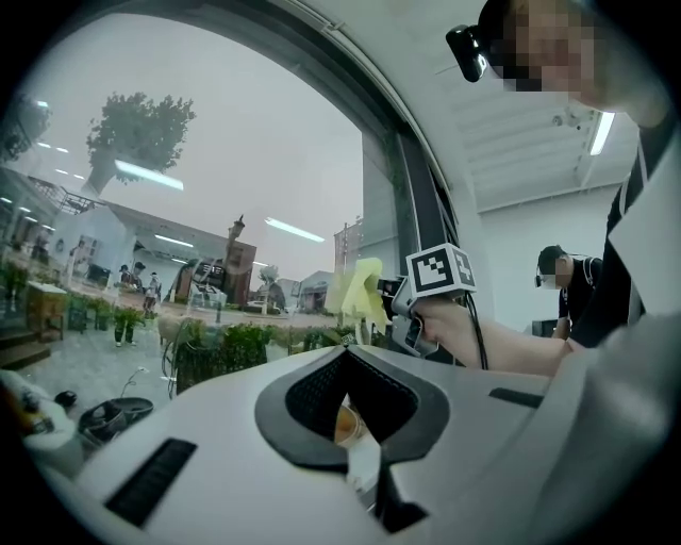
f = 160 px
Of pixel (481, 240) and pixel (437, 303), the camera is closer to pixel (437, 303).
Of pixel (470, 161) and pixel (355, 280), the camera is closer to pixel (355, 280).
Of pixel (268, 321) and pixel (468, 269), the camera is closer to pixel (468, 269).
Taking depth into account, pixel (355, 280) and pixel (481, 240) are 1.591 m apart.
